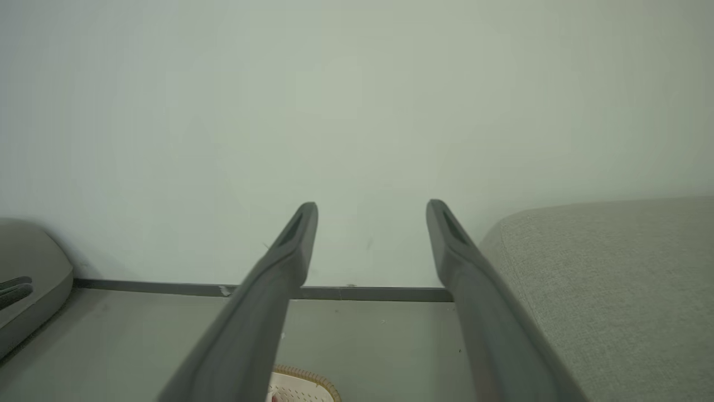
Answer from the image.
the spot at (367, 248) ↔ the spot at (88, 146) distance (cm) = 70.0
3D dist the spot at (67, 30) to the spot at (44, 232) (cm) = 68.5
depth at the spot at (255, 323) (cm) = 6.4
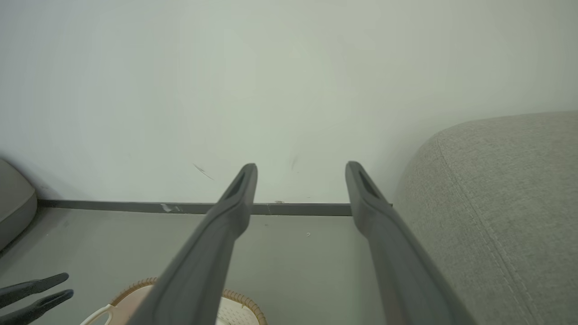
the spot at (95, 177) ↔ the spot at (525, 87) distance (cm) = 106.8
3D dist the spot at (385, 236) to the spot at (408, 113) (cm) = 39.2
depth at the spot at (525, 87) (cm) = 33.6
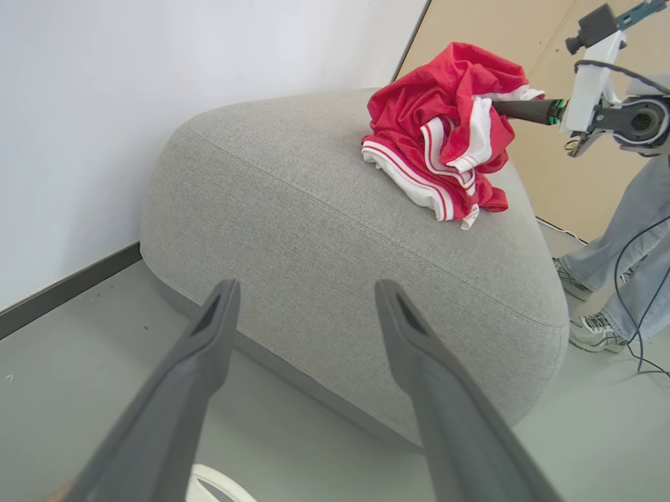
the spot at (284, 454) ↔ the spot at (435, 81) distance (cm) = 49.7
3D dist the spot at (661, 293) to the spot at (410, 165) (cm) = 95.6
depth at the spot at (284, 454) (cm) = 46.5
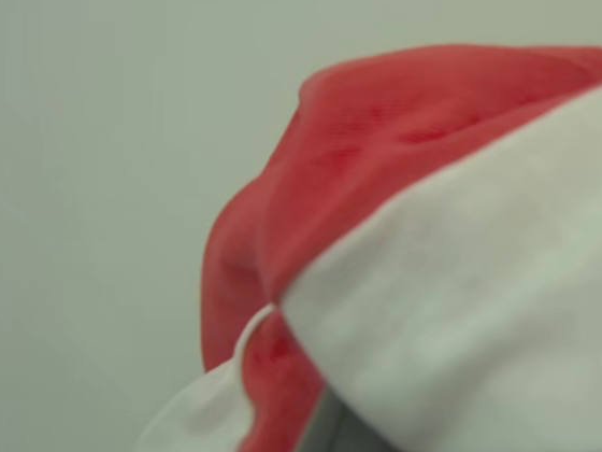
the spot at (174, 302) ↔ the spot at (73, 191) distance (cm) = 16.4
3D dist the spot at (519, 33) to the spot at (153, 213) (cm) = 42.8
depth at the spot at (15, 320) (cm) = 72.0
